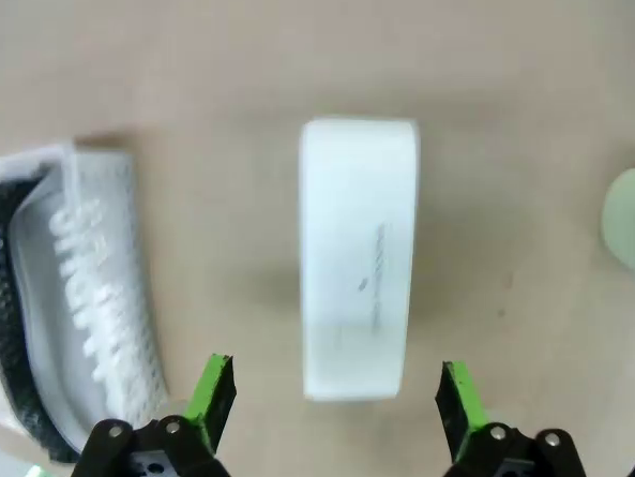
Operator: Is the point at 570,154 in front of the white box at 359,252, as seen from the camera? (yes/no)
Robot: no
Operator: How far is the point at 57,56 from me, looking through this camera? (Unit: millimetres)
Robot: 244
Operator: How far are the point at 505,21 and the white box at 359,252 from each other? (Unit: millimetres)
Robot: 166
